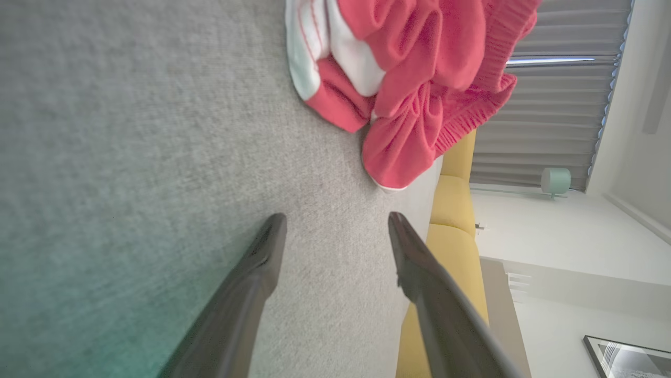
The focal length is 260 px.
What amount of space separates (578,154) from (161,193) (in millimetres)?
4158

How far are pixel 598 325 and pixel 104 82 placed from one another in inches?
96.81

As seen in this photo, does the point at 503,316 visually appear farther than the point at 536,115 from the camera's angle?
No

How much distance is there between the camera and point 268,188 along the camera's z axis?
0.106 metres

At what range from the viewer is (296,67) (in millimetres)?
99

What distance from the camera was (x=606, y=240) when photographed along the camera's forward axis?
78.81 inches

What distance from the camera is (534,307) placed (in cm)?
174.7

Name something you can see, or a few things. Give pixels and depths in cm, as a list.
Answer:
- garment [413, 79]: 10.5 cm

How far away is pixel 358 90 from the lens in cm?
11.2

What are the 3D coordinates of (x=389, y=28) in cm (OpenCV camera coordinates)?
(2.0, -6.5, 9.4)

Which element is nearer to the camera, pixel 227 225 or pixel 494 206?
pixel 227 225

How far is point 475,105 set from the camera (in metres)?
0.155

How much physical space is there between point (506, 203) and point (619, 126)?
5.063ft

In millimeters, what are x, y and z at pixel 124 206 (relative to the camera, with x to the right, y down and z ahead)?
(-55, 1, 65)

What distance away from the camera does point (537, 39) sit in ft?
8.937

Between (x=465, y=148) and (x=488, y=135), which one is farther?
(x=488, y=135)

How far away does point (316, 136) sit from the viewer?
129mm

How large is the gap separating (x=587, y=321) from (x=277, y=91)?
241.6cm
